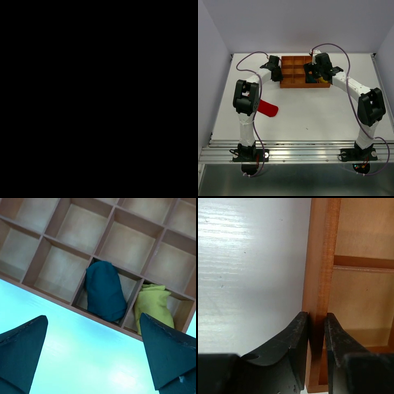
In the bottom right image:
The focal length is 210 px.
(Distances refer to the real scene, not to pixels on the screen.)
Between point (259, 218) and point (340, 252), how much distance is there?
0.064 metres

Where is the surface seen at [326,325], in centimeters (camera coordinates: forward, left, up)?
(11.3, -1.7, -1.6)

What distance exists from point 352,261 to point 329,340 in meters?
0.075

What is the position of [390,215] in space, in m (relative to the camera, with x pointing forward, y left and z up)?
(0.154, -0.074, 0.063)

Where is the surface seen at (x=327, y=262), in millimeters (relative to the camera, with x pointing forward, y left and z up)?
(115, -17, 19)

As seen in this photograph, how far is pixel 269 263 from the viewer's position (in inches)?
6.28

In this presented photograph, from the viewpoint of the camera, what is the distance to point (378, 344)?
0.192 m

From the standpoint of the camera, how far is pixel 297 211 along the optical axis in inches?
5.91

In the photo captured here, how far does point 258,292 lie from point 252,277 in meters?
0.012

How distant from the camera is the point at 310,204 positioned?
0.491 ft

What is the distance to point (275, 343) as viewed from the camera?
0.092 meters

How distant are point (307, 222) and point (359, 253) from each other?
0.155 feet

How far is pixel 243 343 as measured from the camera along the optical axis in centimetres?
17.8

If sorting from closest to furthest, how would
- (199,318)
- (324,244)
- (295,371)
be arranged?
(295,371), (324,244), (199,318)

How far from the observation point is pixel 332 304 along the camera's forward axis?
17.3cm

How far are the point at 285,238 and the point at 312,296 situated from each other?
0.167ft

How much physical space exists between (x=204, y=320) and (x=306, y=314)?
0.268 feet

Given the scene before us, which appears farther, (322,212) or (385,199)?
(385,199)

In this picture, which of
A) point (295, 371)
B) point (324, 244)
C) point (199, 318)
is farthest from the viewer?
point (199, 318)

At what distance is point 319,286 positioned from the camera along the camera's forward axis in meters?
0.119

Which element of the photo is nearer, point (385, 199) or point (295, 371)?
point (295, 371)

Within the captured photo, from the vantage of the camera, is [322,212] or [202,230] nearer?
[322,212]

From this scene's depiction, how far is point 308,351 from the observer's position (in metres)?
0.138
